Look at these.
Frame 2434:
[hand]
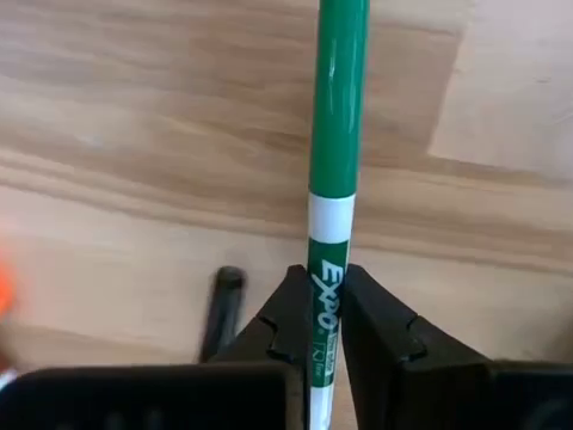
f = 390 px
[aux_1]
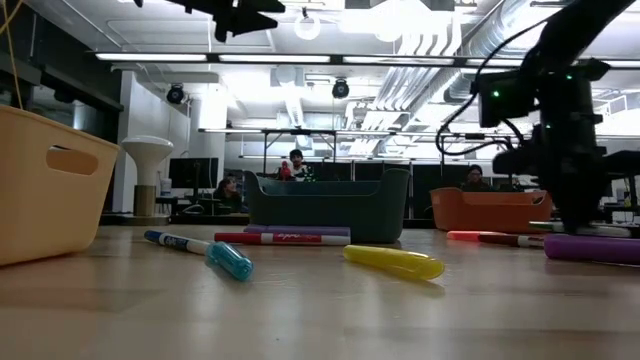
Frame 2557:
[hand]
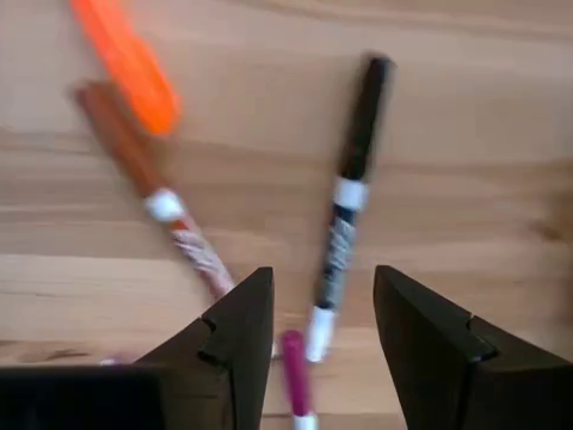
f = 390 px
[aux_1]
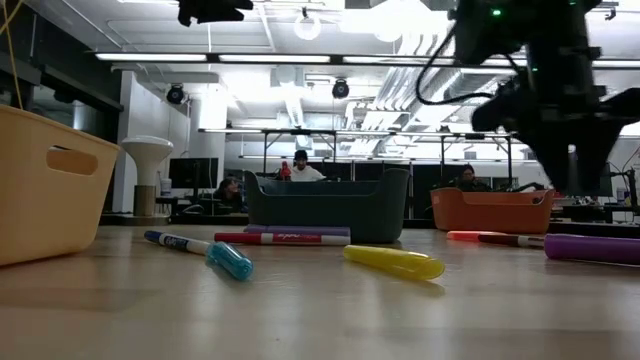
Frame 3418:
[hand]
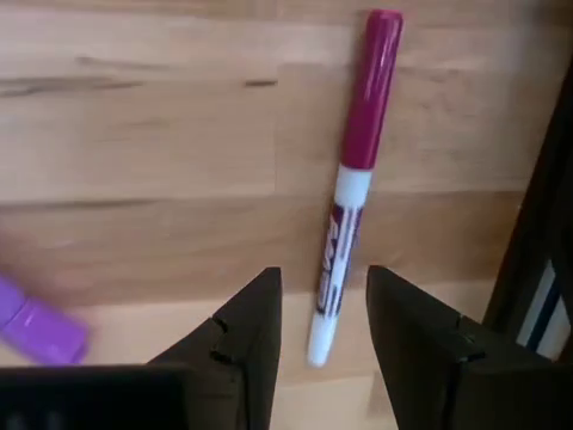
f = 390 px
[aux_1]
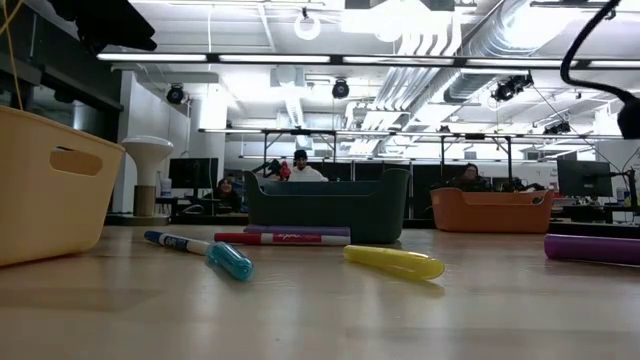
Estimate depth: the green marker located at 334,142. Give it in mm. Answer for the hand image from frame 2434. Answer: The z-distance from the camera to the green marker located at 334,142 is 78mm.
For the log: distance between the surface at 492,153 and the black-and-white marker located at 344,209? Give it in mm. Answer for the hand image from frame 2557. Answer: The distance from the surface at 492,153 to the black-and-white marker located at 344,209 is 68mm.
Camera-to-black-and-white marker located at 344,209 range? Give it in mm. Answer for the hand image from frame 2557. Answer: Judging by eye, the black-and-white marker located at 344,209 is 163mm from the camera.
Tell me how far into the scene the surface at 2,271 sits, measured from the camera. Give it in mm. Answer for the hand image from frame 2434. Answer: The distance from the camera to the surface at 2,271 is 127mm.
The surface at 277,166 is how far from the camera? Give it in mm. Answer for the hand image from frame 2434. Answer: The distance between the lens and the surface at 277,166 is 112mm.
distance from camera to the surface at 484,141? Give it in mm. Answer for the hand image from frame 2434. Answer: The surface at 484,141 lies at roughly 107mm from the camera.
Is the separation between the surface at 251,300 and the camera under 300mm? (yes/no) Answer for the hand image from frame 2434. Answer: yes
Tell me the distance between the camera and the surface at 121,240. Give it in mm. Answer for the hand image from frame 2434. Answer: The camera sees the surface at 121,240 at a depth of 122mm.
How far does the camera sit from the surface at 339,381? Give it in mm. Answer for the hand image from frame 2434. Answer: The surface at 339,381 has a depth from the camera of 143mm.
